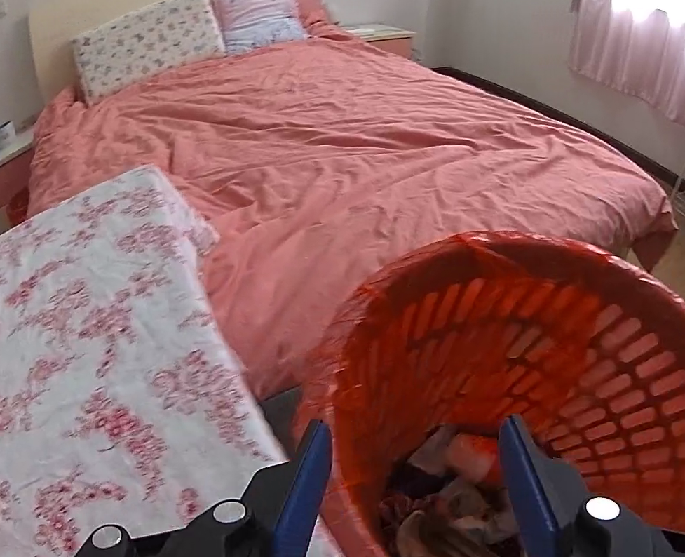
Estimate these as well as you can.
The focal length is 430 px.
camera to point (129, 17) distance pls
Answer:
about 151.5 cm
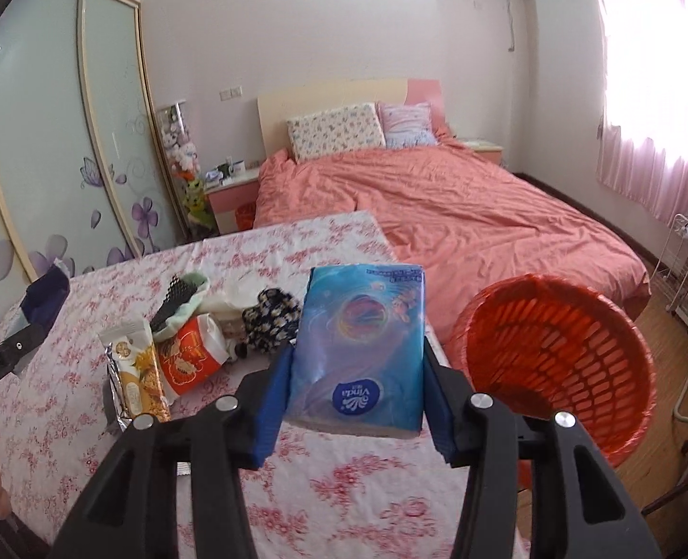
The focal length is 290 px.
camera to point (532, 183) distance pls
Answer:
about 252.9 cm
